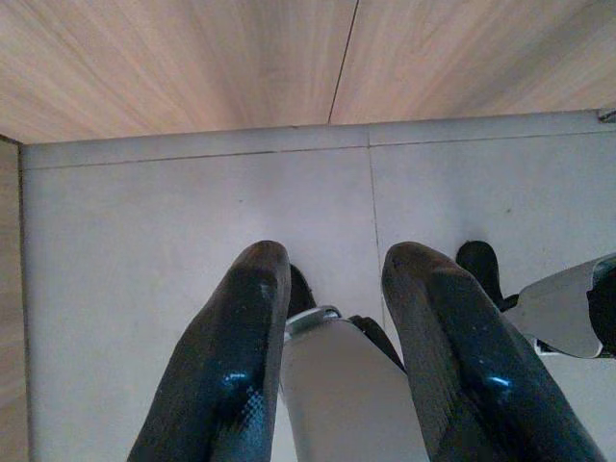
The point at (40, 25) is how far from the camera?
=> ~324 millimeters
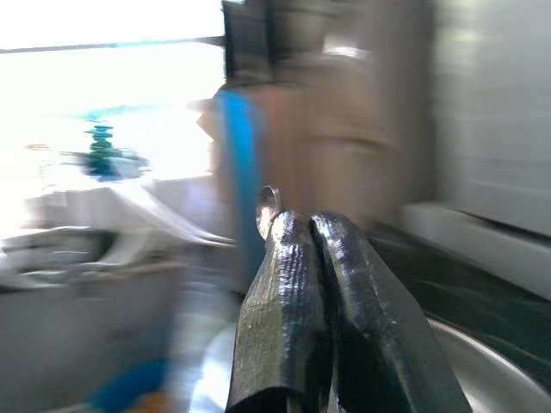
The point at (338, 231) is how far from the camera?
=> ~80 millimeters
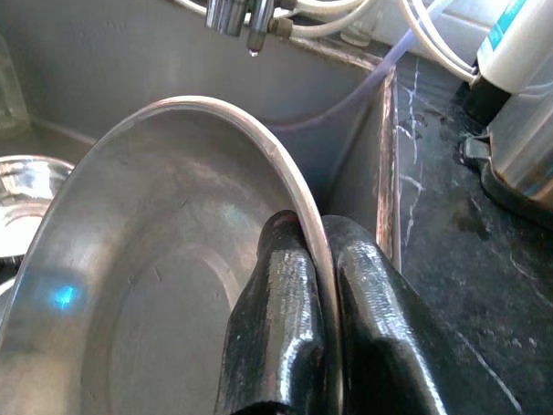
The point at (379, 218) is how far from the camera?
=> ~179 millimeters
